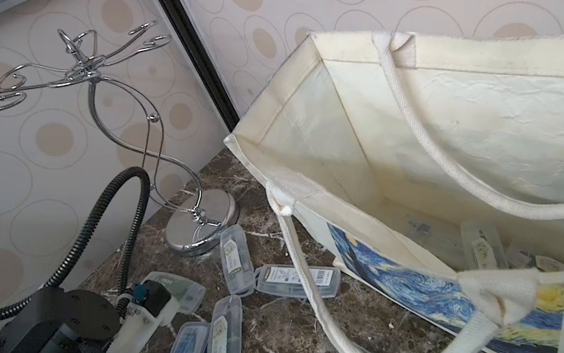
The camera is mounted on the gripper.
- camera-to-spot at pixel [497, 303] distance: 0.165 m
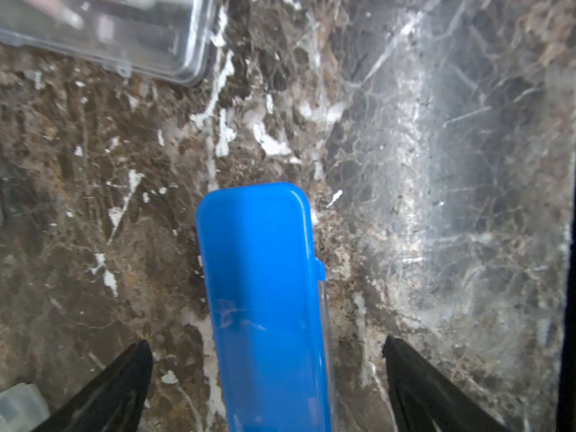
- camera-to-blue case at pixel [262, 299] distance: 0.100 m
